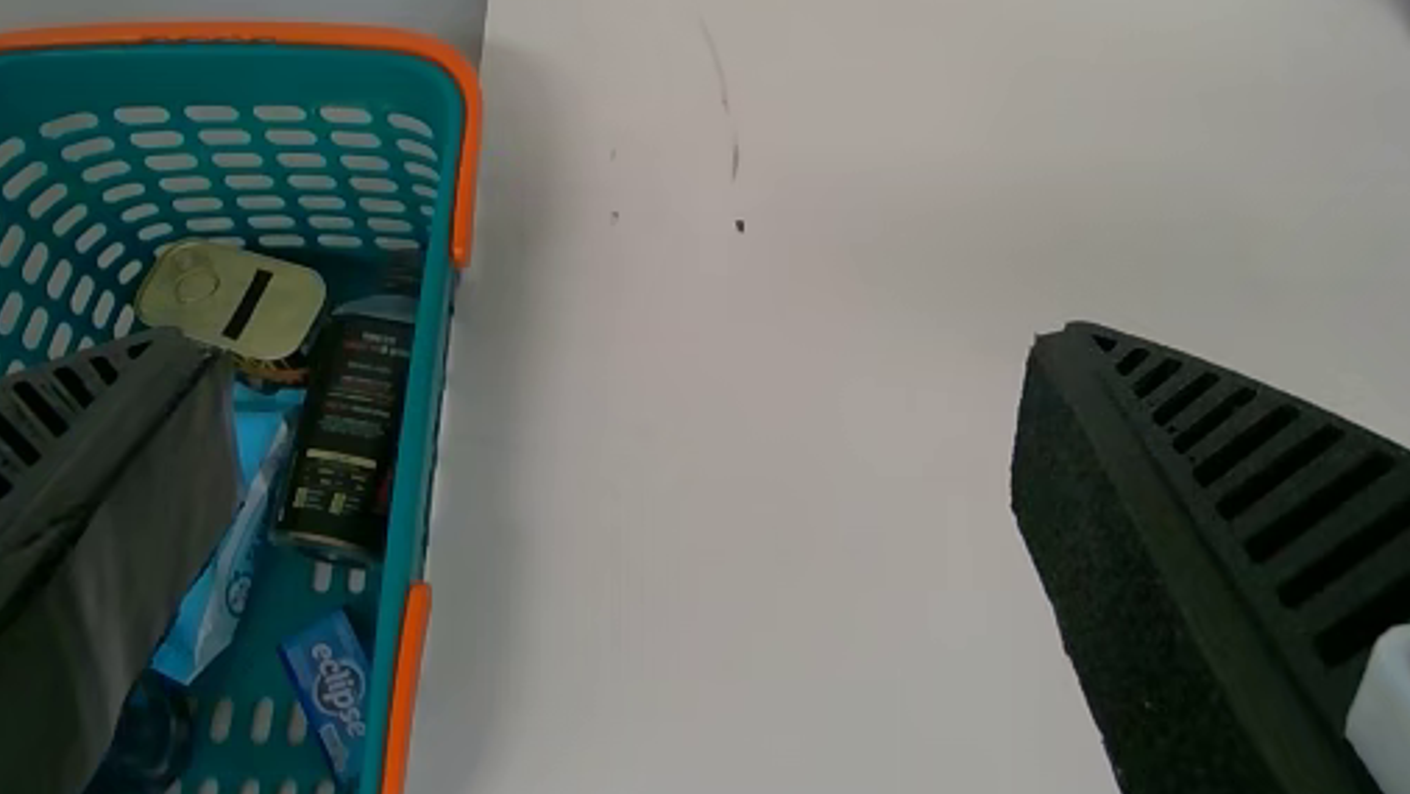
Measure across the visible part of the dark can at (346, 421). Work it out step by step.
True span: about 11.9 cm
Edges: (326, 554), (363, 315)
Span in pixels = sqrt((363 - 326)^2 + (554 - 315)^2) = 242 px
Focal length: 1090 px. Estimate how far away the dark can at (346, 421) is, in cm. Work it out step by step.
Depth = focal length * true span / span in pixels = 1090 * 11.9 / 242 = 53.6 cm
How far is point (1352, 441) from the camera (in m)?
0.088
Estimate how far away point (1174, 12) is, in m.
0.561
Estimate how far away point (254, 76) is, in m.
0.511
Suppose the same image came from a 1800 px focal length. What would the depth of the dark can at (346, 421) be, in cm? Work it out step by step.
Depth = focal length * true span / span in pixels = 1800 * 11.9 / 242 = 88.5 cm
